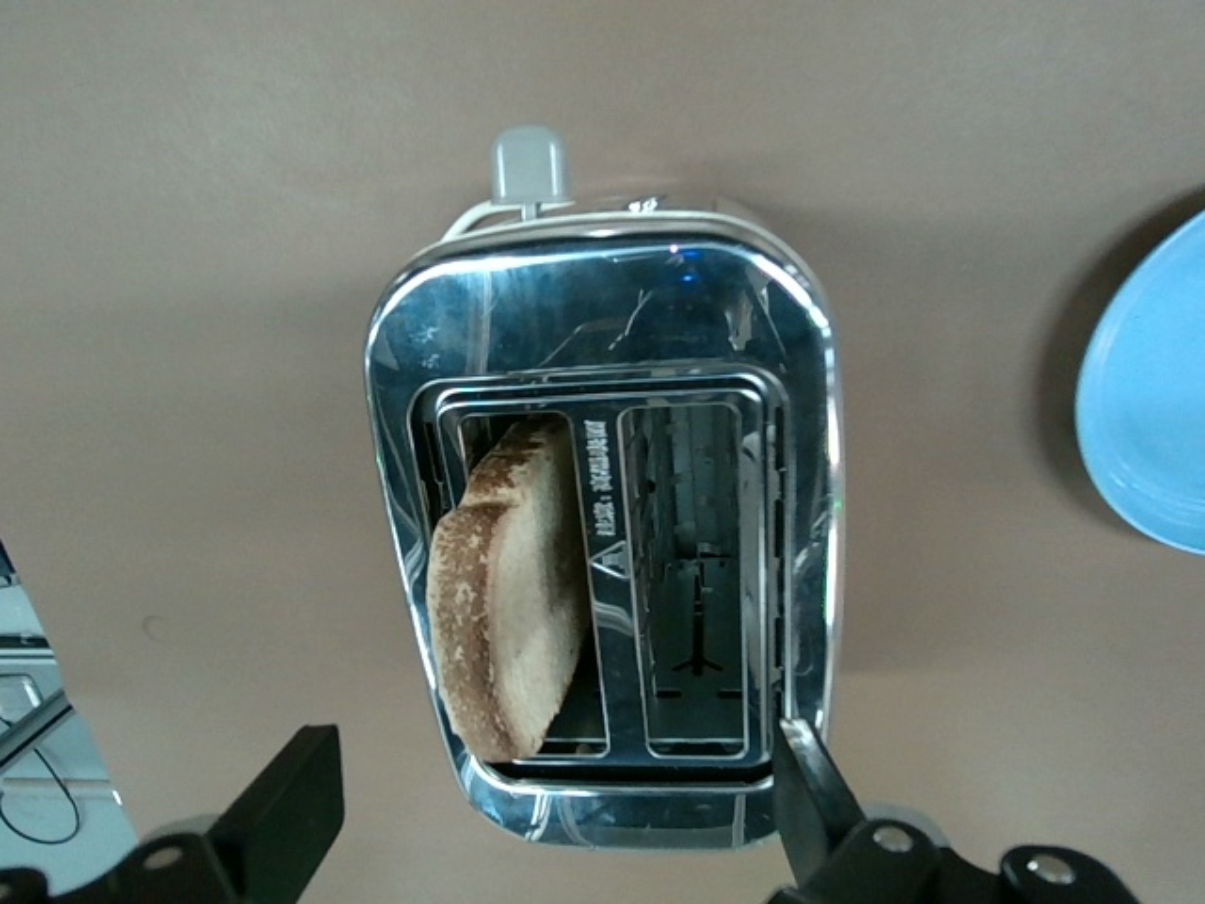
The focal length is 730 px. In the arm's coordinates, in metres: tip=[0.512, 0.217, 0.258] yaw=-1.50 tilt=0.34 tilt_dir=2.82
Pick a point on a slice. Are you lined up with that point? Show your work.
Slice: at (509, 597)
Spot straight below the gripper: (611, 544)
Offset right in the image ≈ -0.028 m
Offset up in the image ≈ -0.004 m
Image right, in the arm's axes = (cos(yaw), sin(yaw)) = (cos(-1.50), sin(-1.50)) = (0.071, -0.997)
Image up, in the arm's axes = (-sin(yaw), cos(yaw)) = (0.997, 0.071)
Move = offset right × image right + offset up × image up = -0.028 × (0.071, -0.997) + (-0.004) × (0.997, 0.071) = (-0.006, 0.028) m
Goal = tip + move = (0.512, 0.217) + (-0.006, 0.028) = (0.506, 0.245) m
Distance to move = √((-0.006)² + 0.028²) = 0.029 m
Lined up (within 0.02 m)? 0.029 ≥ 0.02, so no
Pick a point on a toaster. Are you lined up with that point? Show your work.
Toaster: at (654, 321)
Spot straight below the gripper: (611, 544)
Offset right in the image ≈ 0.013 m
Offset up in the image ≈ 0.076 m
Image right, in the arm's axes = (cos(yaw), sin(yaw)) = (cos(-1.50), sin(-1.50)) = (0.071, -0.997)
Image up, in the arm's axes = (-sin(yaw), cos(yaw)) = (0.997, 0.071)
Move = offset right × image right + offset up × image up = 0.013 × (0.071, -0.997) + 0.076 × (0.997, 0.071) = (0.077, -0.008) m
Goal = tip + move = (0.512, 0.217) + (0.077, -0.008) = (0.589, 0.209) m
Distance to move = √(0.077² + (-0.008)²) = 0.077 m
Lined up (within 0.02 m)? 0.077 ≥ 0.02, so no
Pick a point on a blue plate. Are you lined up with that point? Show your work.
Blue plate: at (1140, 403)
Spot straight below the gripper: (611, 544)
Offset right in the image ≈ 0.254 m
Offset up in the image ≈ -0.002 m
Image right, in the arm's axes = (cos(yaw), sin(yaw)) = (cos(-1.50), sin(-1.50)) = (0.071, -0.997)
Image up, in the arm's axes = (-sin(yaw), cos(yaw)) = (0.997, 0.071)
Move = offset right × image right + offset up × image up = 0.254 × (0.071, -0.997) + (-0.002) × (0.997, 0.071) = (0.016, -0.253) m
Goal = tip + move = (0.512, 0.217) + (0.016, -0.253) = (0.528, -0.036) m
Distance to move = √(0.016² + (-0.253)²) = 0.254 m
Lined up (within 0.02 m)? 0.254 ≥ 0.02, so no
